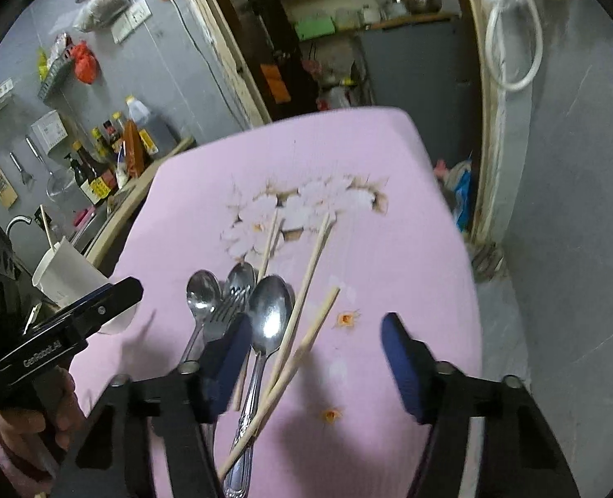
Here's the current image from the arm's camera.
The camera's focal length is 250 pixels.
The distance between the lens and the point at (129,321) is 24.8 cm.
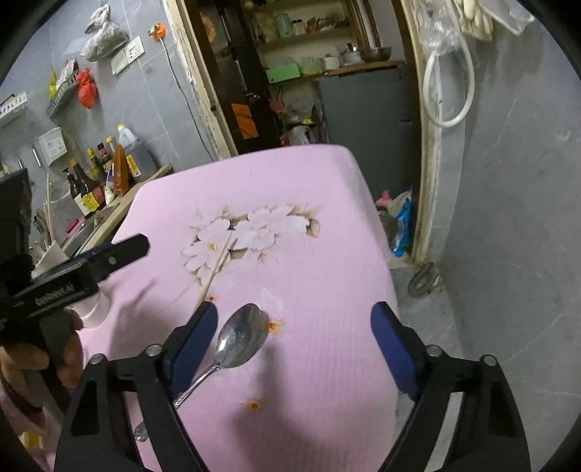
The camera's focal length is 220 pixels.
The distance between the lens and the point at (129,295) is 24.3 cm.
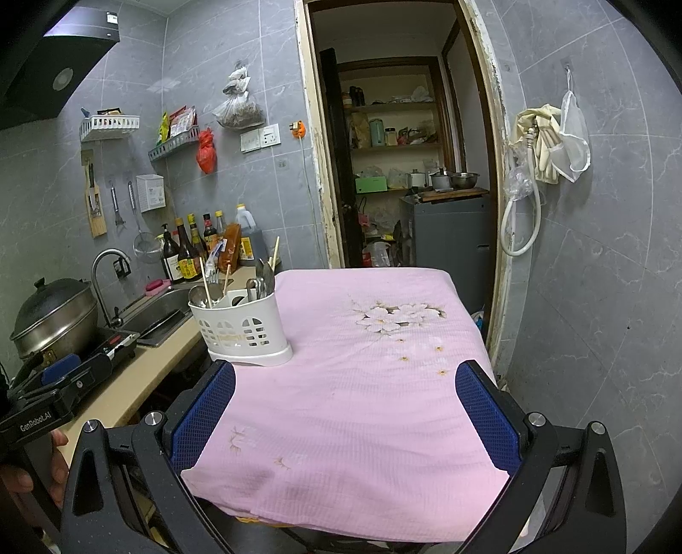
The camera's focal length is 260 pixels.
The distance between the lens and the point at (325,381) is 38.9 cm.
